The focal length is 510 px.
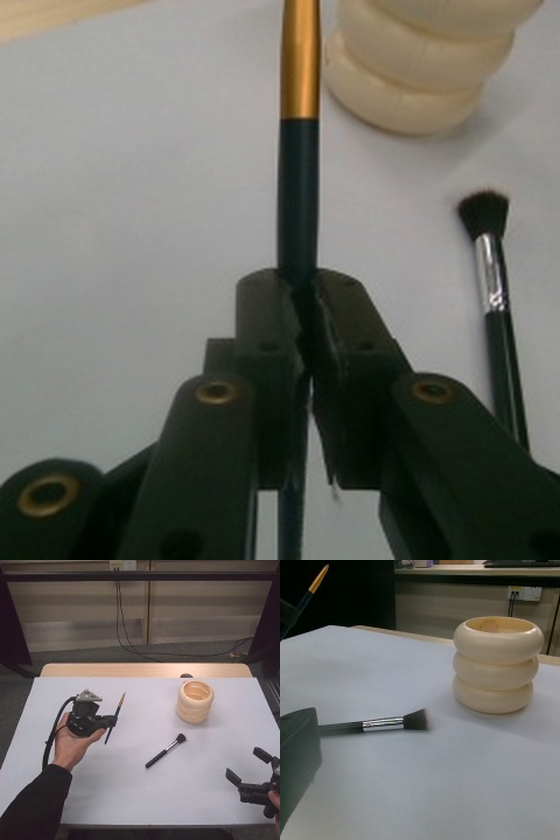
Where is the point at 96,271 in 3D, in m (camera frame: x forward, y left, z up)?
(0.222, 0.082, 0.004)

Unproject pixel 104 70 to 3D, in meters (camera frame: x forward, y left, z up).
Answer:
(0.296, 0.106, 0.125)

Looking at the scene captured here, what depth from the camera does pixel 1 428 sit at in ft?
0.585

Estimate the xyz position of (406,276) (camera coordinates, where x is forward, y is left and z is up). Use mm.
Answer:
(257, -63, 2)

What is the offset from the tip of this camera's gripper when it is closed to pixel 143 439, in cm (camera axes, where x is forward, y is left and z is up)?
(7.4, 5.4, -5.3)

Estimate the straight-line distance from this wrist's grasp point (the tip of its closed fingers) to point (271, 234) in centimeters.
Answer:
14.4

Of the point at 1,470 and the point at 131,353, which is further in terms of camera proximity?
the point at 131,353

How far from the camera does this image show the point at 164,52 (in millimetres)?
317

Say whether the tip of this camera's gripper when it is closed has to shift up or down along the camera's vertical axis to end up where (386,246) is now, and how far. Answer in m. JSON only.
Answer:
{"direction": "up", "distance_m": 0.025}

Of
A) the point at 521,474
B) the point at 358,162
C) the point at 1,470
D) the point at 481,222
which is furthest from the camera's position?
the point at 358,162

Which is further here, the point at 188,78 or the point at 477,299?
the point at 188,78

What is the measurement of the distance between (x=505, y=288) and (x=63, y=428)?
20.7 cm

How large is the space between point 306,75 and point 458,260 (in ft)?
0.689

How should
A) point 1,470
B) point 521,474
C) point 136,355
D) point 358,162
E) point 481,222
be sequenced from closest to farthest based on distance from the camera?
1. point 521,474
2. point 1,470
3. point 136,355
4. point 481,222
5. point 358,162

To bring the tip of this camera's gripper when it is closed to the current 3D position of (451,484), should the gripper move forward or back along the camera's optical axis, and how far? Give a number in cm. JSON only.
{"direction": "back", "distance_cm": 6.1}

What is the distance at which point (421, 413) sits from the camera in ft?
0.206

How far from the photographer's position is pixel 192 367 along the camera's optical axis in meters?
0.207

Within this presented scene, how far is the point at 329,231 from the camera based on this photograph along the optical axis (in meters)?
0.263

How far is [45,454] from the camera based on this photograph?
17.7cm

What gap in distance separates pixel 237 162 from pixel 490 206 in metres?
0.138

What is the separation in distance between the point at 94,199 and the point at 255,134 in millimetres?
101

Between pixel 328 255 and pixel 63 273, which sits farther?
pixel 328 255

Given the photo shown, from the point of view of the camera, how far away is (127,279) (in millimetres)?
223

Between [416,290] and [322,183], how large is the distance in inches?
3.07

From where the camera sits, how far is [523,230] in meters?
0.293

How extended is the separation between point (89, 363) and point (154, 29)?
23.8cm

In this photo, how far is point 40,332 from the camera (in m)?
0.201
